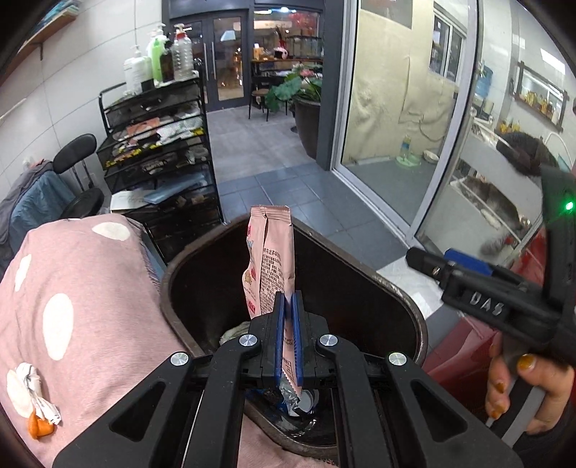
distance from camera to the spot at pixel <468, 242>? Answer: 0.786 m
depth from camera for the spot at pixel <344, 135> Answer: 1.354 m
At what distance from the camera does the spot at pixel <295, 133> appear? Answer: 2.491 m
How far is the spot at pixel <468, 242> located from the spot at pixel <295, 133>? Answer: 2.298 m
